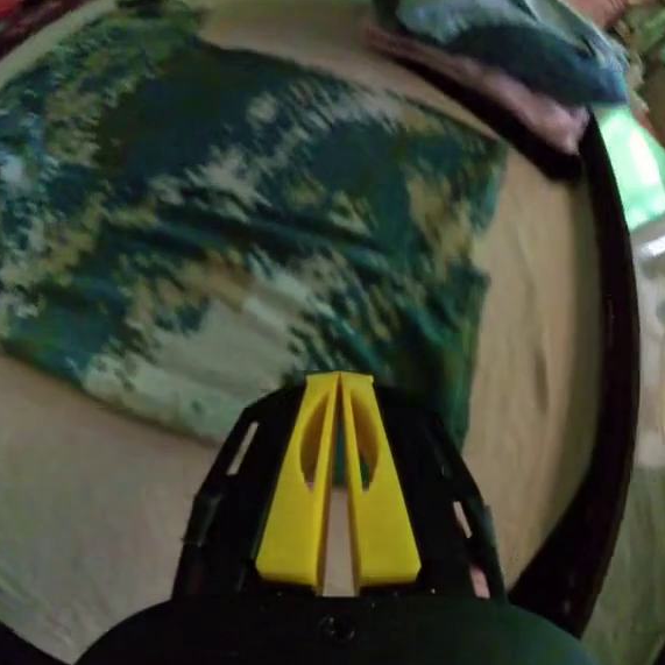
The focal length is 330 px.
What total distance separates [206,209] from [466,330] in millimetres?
239

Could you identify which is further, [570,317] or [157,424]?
[570,317]

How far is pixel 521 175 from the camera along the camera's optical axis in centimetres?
34.2

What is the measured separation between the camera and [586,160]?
0.370m

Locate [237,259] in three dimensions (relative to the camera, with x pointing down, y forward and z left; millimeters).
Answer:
(-58, 247, 74)

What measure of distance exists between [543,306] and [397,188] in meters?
0.189

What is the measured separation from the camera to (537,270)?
308 mm

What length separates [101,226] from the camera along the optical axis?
0.236 meters

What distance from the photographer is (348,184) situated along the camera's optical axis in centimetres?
28.4

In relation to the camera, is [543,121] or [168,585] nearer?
[168,585]

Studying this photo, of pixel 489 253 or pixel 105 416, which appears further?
pixel 489 253

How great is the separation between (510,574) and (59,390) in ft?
1.439

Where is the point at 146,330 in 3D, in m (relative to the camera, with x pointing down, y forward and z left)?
(-0.005, 0.223, 0.140)

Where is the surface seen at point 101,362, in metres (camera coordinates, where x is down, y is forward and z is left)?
(0.017, 0.208, 0.173)

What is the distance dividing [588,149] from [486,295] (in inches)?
14.22

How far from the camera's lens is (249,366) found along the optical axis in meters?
0.230

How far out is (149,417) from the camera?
0.206m

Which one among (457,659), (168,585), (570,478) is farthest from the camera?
(570,478)

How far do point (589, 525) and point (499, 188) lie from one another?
0.376m

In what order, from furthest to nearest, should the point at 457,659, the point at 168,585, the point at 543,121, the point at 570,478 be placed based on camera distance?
the point at 543,121 > the point at 570,478 > the point at 168,585 > the point at 457,659

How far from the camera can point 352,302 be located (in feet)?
0.830

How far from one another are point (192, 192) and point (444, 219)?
225mm

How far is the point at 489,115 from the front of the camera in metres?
0.348
